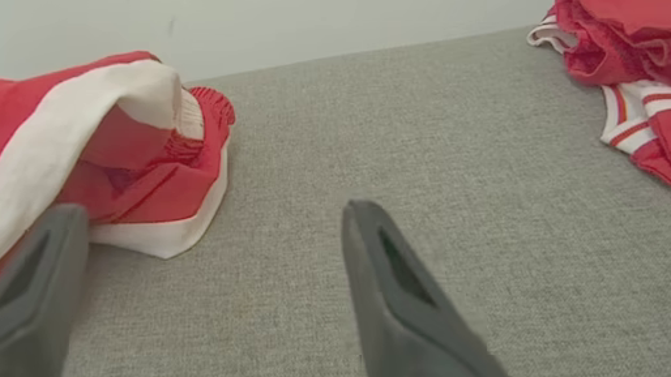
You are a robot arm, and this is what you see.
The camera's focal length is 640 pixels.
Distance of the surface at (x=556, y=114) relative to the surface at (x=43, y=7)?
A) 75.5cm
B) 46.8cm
B)
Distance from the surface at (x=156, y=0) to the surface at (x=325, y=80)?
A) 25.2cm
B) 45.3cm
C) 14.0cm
A)
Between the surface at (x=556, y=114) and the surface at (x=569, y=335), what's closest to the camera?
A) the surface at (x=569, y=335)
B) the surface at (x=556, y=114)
A)
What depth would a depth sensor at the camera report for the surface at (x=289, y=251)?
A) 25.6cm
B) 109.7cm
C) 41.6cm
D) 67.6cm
A)
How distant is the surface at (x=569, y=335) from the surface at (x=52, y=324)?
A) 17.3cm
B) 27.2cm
A)
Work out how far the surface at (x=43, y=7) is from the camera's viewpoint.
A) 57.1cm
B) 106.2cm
A)
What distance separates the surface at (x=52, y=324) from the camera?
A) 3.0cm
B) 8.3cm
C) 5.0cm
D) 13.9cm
B)
